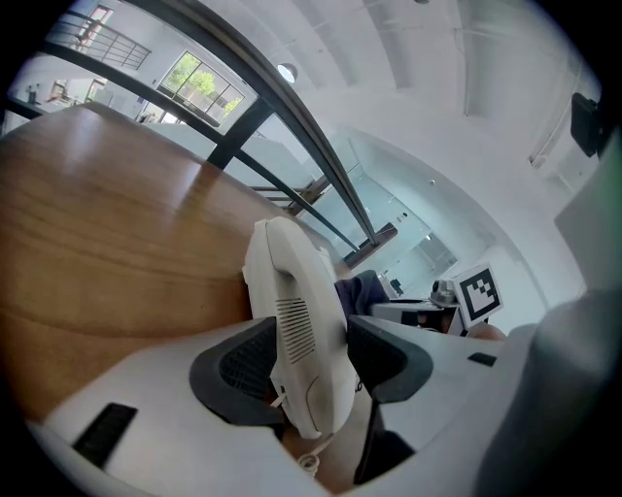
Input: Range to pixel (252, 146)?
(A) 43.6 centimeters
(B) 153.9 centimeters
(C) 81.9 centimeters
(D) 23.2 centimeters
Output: (B) 153.9 centimeters
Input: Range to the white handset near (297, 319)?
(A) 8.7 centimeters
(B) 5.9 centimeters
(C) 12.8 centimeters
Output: (C) 12.8 centimeters
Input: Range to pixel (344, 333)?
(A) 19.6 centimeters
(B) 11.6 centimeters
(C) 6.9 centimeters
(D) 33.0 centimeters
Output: (B) 11.6 centimeters
